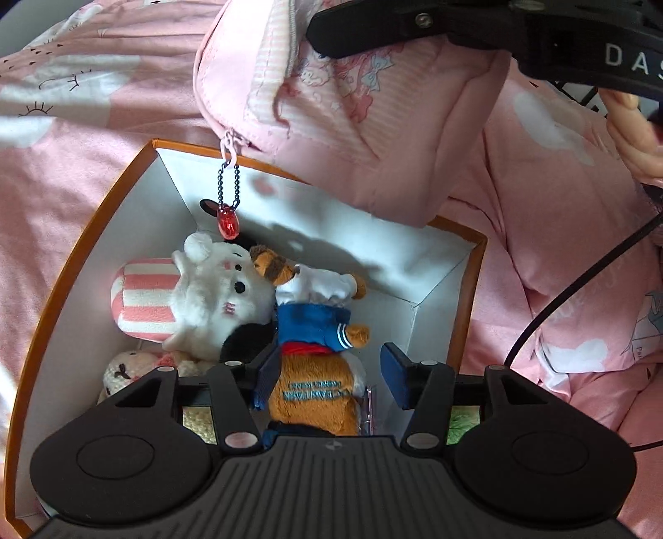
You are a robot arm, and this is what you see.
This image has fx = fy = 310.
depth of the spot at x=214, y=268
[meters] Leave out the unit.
0.182

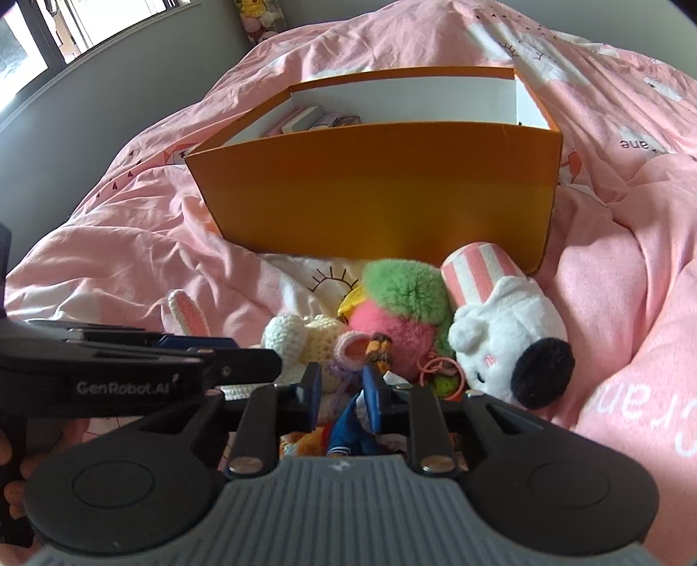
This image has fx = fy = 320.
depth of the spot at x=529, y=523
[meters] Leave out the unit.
0.036

